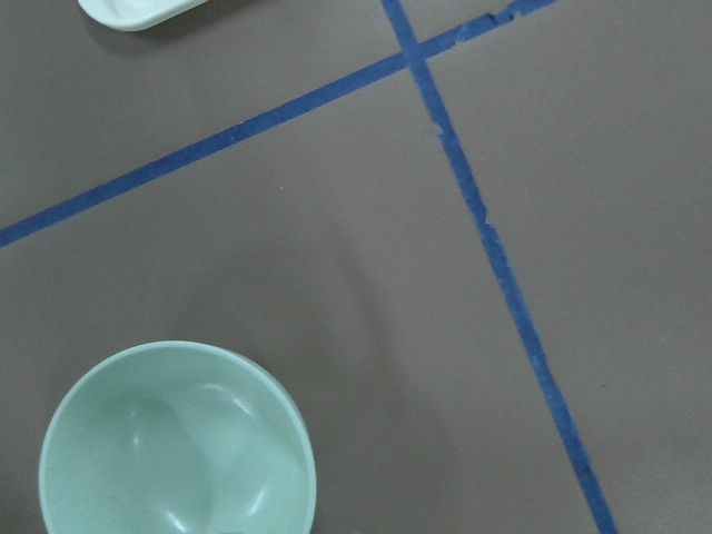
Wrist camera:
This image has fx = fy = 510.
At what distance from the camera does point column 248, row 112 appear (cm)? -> 30.2 centimeters
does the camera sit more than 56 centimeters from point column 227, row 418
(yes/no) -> No
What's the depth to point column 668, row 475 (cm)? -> 28.4 centimeters
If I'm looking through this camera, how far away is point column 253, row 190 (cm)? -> 30.2 centimeters
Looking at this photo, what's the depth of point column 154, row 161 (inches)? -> 12.0 inches
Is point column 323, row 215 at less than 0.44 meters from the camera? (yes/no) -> Yes
